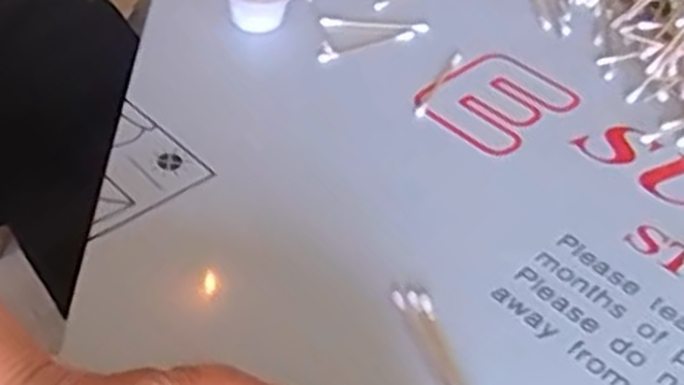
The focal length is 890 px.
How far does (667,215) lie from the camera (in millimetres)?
513

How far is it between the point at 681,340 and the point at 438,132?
0.17m

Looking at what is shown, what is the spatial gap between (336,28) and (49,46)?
19.2cm

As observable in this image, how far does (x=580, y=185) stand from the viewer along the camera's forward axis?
523mm

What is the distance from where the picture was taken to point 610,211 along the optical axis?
1.673 feet

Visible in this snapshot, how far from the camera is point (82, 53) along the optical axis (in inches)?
21.44

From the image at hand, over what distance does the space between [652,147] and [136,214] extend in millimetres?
306

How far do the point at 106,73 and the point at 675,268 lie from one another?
13.62 inches

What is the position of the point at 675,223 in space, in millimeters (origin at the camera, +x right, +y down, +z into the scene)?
(174, 15, 509)

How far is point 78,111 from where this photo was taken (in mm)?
547

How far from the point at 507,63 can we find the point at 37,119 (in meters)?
0.30

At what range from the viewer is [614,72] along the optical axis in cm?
60.0

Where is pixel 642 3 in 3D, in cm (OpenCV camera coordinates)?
(20.2, -13.1, 64.5)

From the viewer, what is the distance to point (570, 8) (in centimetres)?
65.0

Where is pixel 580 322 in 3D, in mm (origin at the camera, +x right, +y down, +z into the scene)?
(111, 61, 451)

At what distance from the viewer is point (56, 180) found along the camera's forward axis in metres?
0.54

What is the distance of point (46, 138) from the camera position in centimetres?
53.5
